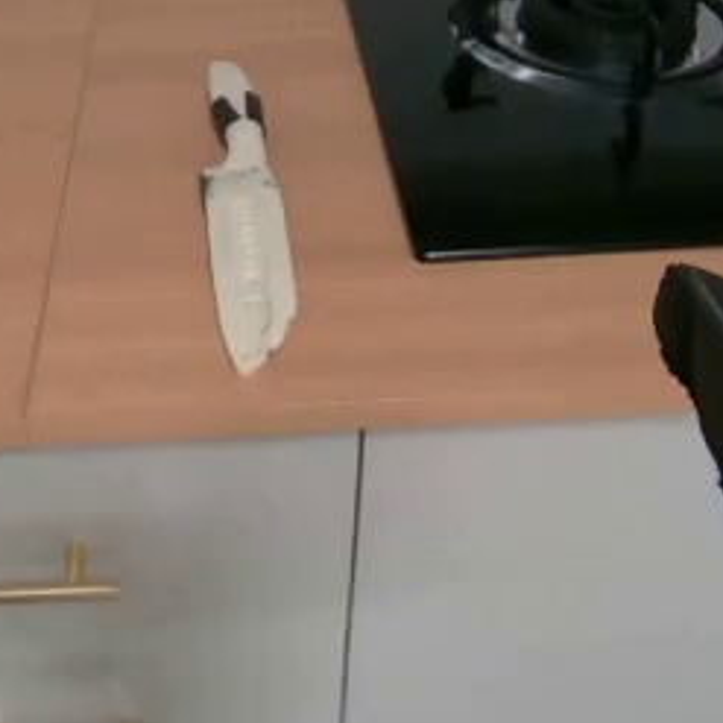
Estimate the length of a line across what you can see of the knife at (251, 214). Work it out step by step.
True size ≈ 3.9 cm
Edges: (209, 221), (281, 210)
Size in the image = sqrt((281 - 209)^2 + (221 - 210)^2) = 73 px
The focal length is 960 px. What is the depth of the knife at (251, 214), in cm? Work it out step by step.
Distance from the camera = focal length * true size / size in the image = 960 * 3.9 / 73 = 51.3 cm
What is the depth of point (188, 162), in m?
0.575
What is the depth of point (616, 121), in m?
0.586
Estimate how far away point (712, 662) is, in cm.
69.6
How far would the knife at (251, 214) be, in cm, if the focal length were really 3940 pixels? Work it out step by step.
Distance from the camera = focal length * true size / size in the image = 3940 * 3.9 / 73 = 210.5 cm
